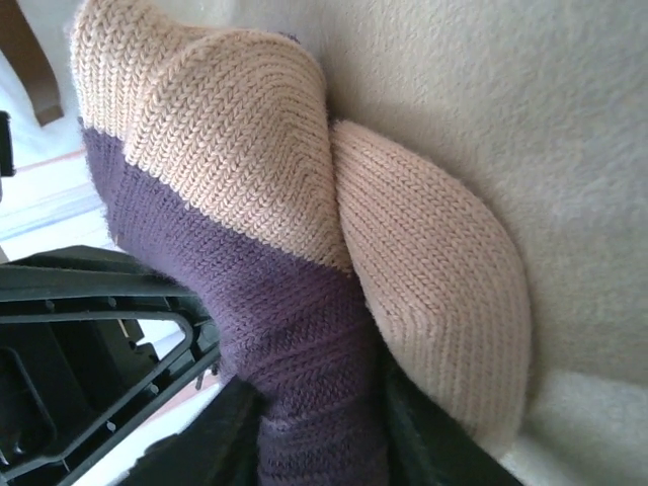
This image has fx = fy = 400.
pixel (323, 470) camera distance = 2.7 inches.
3D distance between the beige cuff at (253, 152) and pixel (368, 125) = 1.0 inches.
closer to viewer pixel (135, 281) vs the beige cuff at (253, 152) = The beige cuff at (253, 152).
nearest pick (pixel (368, 125), pixel (76, 436)) = Pixel (368, 125).
pixel (392, 50) z distance from camera = 2.6 inches.
3D distance between pixel (323, 470) and pixel (351, 88) = 2.8 inches.
distance from camera to pixel (58, 316) = 3.8 inches.
